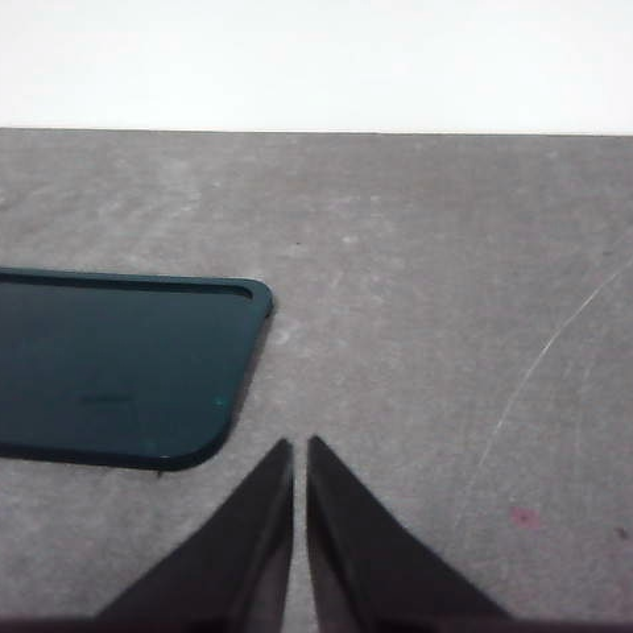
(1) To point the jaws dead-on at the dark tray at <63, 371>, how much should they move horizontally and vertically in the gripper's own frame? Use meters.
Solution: Move the gripper 0.131 m to the left and 0.078 m down.
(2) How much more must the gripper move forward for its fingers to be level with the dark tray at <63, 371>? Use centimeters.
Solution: Around 19.6 cm forward.
